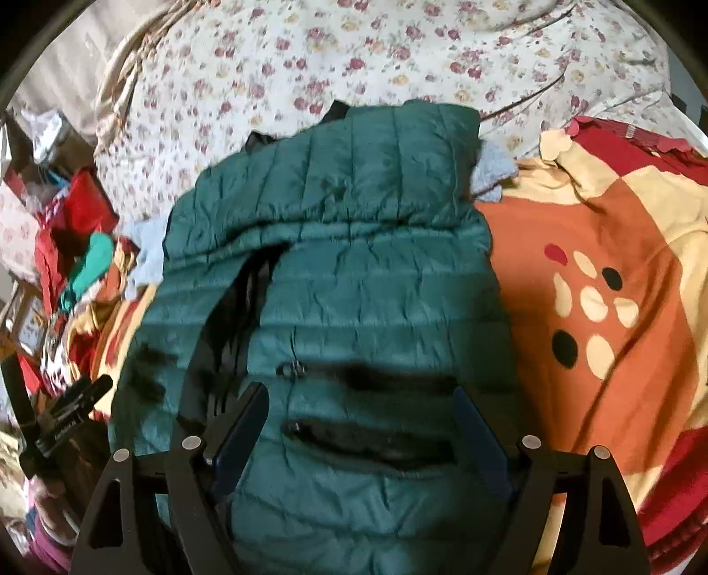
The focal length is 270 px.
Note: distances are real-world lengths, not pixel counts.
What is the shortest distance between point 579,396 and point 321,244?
0.271m

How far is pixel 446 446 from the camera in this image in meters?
0.143

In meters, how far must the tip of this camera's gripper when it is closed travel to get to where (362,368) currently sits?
0.054

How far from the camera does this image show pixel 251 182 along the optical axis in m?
0.283

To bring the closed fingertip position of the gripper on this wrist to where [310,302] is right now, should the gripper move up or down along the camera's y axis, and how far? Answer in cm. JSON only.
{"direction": "up", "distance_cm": 4.5}

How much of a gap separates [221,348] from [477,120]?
37.6cm

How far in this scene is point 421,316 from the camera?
0.190 meters

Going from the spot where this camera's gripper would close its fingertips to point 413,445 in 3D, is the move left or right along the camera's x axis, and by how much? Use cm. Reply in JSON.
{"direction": "right", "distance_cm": 3.3}

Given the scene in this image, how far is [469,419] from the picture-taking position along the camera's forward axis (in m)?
0.090

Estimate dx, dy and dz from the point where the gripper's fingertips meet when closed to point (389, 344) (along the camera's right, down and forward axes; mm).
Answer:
(21, -15, 57)

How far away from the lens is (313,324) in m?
0.211

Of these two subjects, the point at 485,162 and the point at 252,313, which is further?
the point at 485,162

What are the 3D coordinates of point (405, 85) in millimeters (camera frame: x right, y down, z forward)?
(75, -347, 303)

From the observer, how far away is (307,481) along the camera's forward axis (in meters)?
0.146

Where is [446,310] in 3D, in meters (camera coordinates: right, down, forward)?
(0.063, -0.002, 0.186)

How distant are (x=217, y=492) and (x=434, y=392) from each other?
137 mm

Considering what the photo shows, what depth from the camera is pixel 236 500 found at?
0.507 ft

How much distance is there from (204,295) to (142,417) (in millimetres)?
166

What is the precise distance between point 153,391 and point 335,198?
0.285 metres

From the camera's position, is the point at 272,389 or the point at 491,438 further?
the point at 272,389

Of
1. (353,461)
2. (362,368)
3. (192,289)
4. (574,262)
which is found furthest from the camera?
(192,289)

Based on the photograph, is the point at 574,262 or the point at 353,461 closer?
the point at 353,461

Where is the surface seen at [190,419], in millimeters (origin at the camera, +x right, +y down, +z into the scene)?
(-148, 95, 196)

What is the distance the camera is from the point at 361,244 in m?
0.250

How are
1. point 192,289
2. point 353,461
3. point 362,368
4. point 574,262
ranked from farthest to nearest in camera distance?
point 192,289
point 574,262
point 362,368
point 353,461

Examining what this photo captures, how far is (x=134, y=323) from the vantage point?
0.354 metres

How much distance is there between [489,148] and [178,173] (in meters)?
0.627
